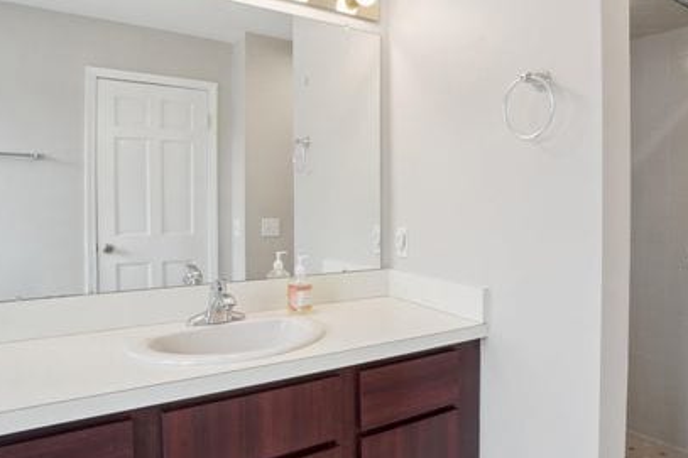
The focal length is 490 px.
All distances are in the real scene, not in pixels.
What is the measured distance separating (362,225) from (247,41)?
819 mm

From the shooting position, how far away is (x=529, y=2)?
4.39 ft

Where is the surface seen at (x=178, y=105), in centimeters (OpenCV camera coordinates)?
(-55, -42, 175)

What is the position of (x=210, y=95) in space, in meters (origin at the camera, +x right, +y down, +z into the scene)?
(-0.46, -0.47, 1.79)

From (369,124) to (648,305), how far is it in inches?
61.0

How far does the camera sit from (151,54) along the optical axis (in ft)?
5.58

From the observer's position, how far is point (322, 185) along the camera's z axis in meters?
1.97

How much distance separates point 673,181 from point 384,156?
4.20 ft

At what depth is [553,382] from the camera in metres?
1.32

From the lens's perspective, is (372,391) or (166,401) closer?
(166,401)

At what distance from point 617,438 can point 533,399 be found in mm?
244

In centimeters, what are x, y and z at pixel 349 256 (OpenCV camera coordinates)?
(3, 11, 201)

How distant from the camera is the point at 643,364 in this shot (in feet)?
7.05

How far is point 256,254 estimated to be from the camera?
6.10 feet

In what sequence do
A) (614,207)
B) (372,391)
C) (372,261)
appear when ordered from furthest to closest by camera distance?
(372,261) > (372,391) > (614,207)

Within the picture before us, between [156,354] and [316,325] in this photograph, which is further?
[316,325]

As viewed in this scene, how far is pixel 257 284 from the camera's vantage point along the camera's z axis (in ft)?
6.04

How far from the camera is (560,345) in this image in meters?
1.29

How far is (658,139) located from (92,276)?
7.43 feet

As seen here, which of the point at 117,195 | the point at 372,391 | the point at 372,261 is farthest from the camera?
the point at 372,261

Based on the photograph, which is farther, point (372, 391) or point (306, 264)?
point (306, 264)

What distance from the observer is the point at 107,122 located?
1649 mm

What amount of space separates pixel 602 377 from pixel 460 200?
2.38 feet
